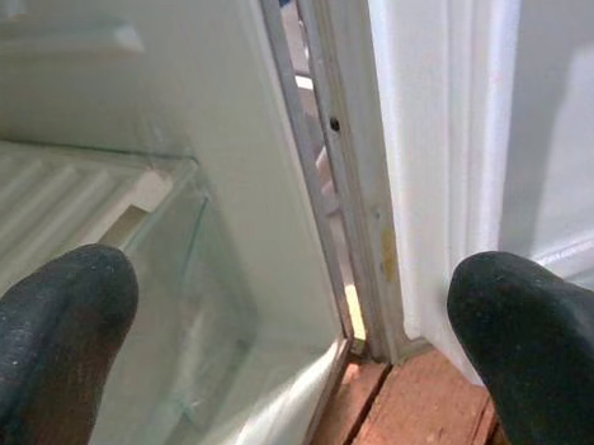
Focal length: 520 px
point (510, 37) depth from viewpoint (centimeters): 20.2
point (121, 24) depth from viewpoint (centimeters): 30.5
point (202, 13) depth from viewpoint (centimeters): 28.4
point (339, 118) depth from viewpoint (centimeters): 31.0
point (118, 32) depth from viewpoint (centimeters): 31.1
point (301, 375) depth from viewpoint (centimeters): 46.3
